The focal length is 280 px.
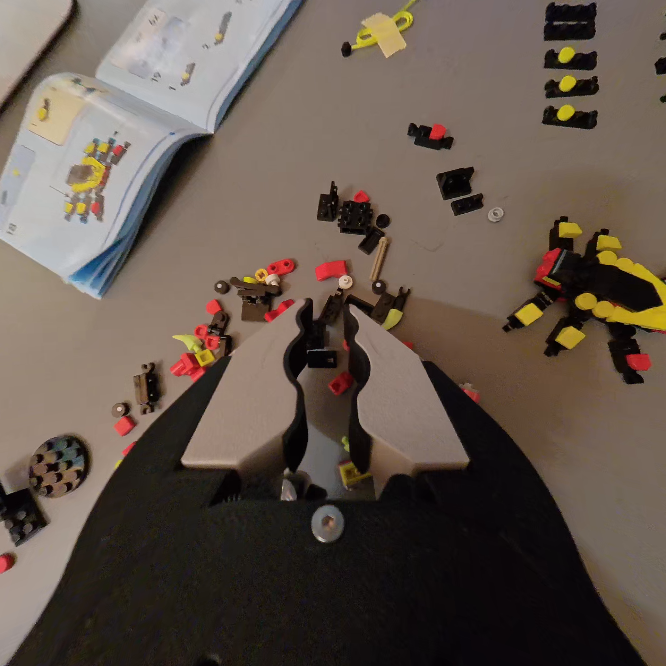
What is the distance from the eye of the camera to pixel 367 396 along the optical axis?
0.081 metres

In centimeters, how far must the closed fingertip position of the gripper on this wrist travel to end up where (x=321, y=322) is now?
1.1

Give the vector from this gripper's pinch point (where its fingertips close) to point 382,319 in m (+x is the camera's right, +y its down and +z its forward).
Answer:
(0.027, 0.007, 0.003)

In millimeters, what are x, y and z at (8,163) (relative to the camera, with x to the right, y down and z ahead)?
(-209, -109, 180)

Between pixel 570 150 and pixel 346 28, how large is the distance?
0.168 meters

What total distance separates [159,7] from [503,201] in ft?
0.912

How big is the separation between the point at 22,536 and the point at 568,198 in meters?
0.352

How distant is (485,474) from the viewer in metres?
0.062

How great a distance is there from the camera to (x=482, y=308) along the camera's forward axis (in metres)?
0.154

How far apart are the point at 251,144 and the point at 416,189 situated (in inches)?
4.35

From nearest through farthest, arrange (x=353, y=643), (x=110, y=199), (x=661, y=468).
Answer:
(x=353, y=643) < (x=661, y=468) < (x=110, y=199)

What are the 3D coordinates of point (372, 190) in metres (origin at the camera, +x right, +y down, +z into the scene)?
(0.024, -0.087, 0.171)

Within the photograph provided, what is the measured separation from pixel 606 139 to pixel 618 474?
18.6 cm

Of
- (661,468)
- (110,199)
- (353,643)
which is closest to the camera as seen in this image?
(353,643)

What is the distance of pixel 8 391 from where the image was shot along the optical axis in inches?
6.56

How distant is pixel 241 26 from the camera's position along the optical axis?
0.631 ft

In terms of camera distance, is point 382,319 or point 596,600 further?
point 382,319

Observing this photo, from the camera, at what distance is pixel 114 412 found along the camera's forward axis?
0.157 m

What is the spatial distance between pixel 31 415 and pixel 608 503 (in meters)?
0.312

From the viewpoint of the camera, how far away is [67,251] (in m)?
0.168

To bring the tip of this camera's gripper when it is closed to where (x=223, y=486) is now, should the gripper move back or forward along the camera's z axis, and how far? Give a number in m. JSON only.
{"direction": "back", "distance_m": 0.093}

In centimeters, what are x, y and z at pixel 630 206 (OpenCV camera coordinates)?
(16.7, -7.1, 15.7)

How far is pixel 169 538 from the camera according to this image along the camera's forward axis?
0.158ft

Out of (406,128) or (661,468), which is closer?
(661,468)

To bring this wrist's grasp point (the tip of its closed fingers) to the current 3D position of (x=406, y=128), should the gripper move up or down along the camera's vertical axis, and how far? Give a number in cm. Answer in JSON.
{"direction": "up", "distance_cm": 11.4}

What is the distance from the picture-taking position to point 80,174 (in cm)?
16.7

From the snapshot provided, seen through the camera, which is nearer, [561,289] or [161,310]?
[561,289]
